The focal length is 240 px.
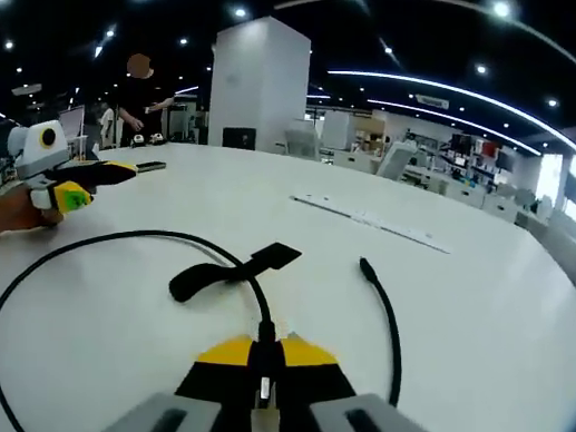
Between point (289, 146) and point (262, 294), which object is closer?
point (262, 294)

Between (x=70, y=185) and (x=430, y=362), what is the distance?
0.344 m

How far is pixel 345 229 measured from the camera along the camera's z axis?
324mm

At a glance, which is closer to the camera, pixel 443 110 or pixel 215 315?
pixel 215 315

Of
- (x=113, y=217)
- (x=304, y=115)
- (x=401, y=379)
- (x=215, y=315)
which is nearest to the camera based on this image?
(x=401, y=379)

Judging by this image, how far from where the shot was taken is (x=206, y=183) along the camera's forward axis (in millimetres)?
488

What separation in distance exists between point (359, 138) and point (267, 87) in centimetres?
128.6

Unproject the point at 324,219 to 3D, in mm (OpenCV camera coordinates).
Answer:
(56, 6, 353)

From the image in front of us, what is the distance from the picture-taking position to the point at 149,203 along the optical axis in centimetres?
34.0

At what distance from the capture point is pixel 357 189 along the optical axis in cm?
58.3

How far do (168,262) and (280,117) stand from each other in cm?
306.4

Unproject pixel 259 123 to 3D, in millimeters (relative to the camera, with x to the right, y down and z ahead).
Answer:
(-333, -1142, 2704)

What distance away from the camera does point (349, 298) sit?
0.183m

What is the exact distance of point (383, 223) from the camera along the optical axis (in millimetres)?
370

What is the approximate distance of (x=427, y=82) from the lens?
12.204ft

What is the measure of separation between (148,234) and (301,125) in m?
2.562

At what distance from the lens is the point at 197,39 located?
3.100 meters

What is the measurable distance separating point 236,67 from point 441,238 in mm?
3273

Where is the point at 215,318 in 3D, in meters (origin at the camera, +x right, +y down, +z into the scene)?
(-0.048, 0.071, 0.144)

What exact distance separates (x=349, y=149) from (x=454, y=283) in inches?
90.24

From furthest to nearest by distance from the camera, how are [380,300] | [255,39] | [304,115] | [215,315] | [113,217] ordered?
[304,115] → [255,39] → [113,217] → [380,300] → [215,315]

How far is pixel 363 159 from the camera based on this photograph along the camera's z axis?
85.44 inches

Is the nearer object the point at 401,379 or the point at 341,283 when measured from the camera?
the point at 401,379
